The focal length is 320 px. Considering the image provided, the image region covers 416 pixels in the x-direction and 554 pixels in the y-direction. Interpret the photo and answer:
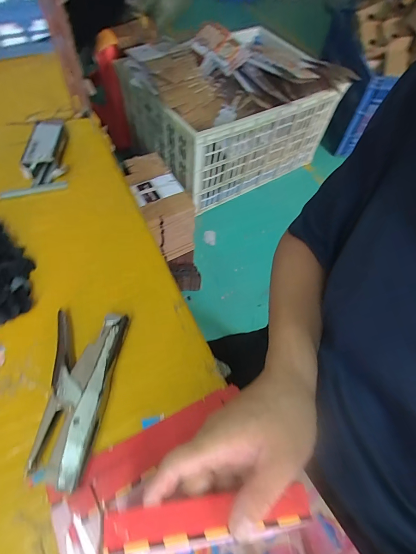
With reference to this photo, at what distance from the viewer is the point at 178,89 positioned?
113.7cm

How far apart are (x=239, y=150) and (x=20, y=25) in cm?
79.7

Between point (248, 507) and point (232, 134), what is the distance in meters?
1.192

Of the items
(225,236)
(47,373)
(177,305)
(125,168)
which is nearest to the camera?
(47,373)

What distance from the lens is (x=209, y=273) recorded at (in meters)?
1.280

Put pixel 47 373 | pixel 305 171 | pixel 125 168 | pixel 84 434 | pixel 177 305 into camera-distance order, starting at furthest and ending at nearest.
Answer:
1. pixel 305 171
2. pixel 125 168
3. pixel 177 305
4. pixel 47 373
5. pixel 84 434

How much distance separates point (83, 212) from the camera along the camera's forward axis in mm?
507

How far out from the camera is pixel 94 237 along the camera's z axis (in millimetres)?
482

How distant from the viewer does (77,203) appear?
1.690 ft

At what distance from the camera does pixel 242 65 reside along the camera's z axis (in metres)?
1.210

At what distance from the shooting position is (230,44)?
47.77 inches

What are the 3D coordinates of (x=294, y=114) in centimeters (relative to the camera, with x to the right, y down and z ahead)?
(35.9, -67.5, 130.4)

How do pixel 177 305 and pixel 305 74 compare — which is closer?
pixel 177 305

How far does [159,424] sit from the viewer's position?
0.349 metres

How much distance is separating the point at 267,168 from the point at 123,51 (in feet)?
2.575

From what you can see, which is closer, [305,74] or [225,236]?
[305,74]

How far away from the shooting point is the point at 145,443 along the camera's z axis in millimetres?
336

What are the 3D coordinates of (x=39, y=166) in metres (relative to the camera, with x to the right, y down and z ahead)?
(-0.281, -0.183, 0.522)

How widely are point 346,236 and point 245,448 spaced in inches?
7.99

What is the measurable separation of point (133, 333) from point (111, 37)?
4.597 feet

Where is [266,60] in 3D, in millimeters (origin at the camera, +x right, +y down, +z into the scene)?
(224, -838, 1209)

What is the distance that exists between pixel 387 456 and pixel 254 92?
132.3 cm

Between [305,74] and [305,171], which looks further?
[305,171]
